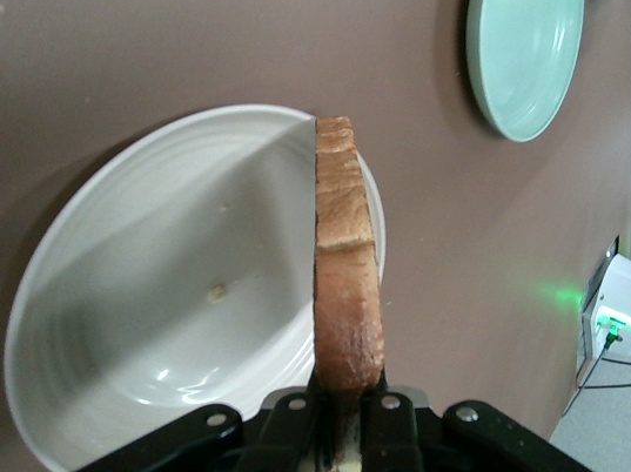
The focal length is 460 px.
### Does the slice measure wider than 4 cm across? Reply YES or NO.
NO

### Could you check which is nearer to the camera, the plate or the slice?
slice

